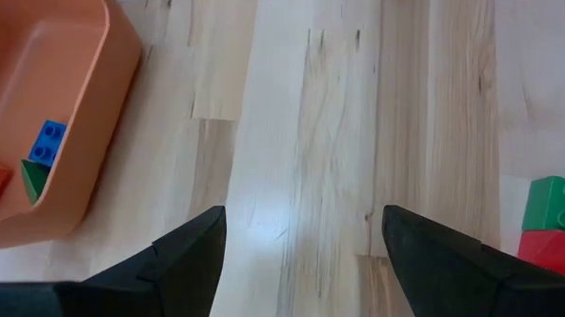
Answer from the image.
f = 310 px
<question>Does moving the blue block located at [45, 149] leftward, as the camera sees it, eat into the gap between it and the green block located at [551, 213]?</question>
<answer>No.</answer>
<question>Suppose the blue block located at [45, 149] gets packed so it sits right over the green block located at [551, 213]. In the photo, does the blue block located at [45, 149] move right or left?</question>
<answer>Right.</answer>
